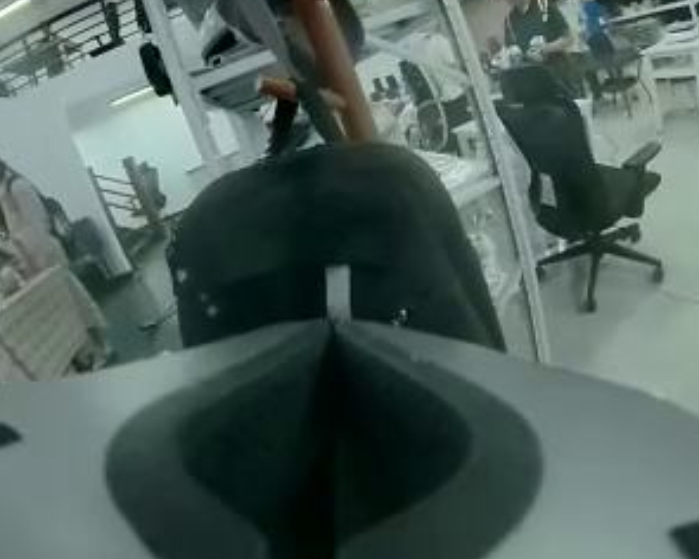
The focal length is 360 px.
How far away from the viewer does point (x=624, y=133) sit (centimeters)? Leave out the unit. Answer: 278.3
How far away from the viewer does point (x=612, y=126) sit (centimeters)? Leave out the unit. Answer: 302.6
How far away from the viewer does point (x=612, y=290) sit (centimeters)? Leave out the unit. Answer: 163.3
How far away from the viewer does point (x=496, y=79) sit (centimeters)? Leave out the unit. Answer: 130.4
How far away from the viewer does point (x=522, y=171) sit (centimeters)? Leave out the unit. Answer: 163.8
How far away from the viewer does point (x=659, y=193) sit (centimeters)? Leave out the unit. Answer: 196.0
